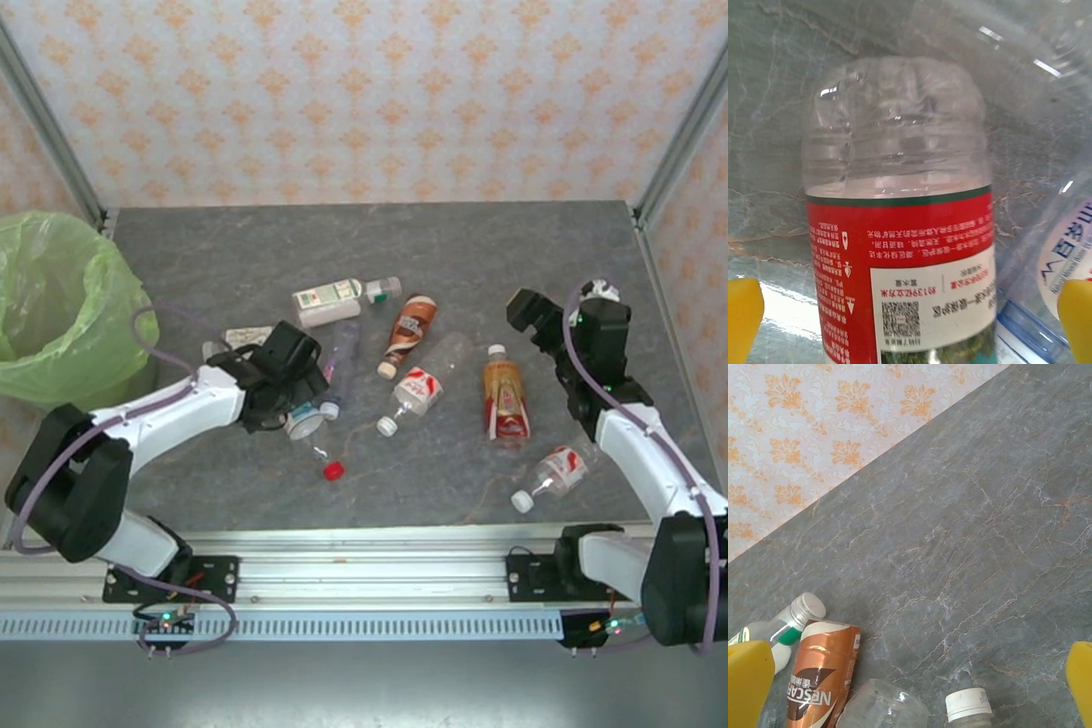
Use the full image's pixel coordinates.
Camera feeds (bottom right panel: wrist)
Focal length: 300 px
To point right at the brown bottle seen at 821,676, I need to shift 0.091 metres to the left and 0.158 metres down.
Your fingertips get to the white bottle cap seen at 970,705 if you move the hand 0.034 metres to the right, 0.111 metres down and 0.061 metres forward.
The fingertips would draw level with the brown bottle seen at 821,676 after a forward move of 0.124 metres.
